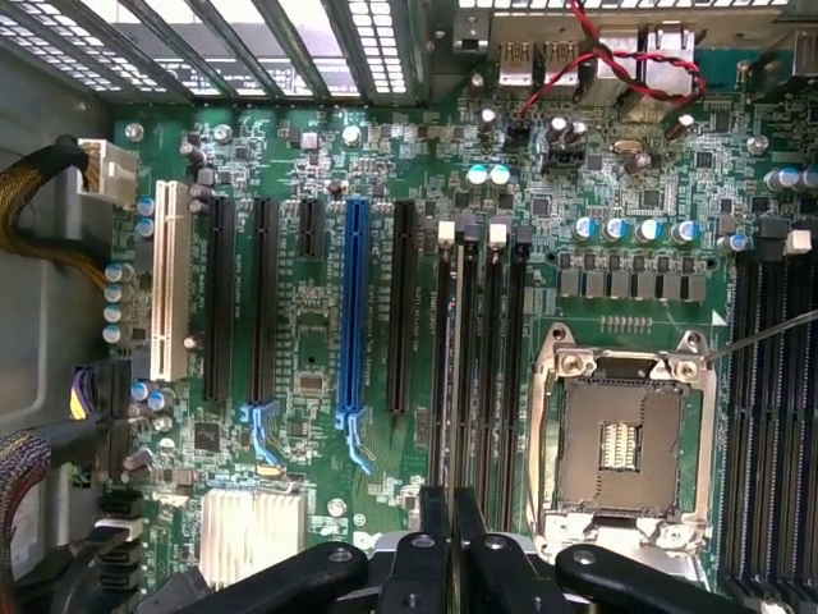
A grasp on the bare socket at pixel (621, 441) requires a jaw opening of about 4.9 centimetres.
The straight-line distance between the bare socket at pixel (621, 441) and the white clips at pixel (446, 232) is 11.7 centimetres.
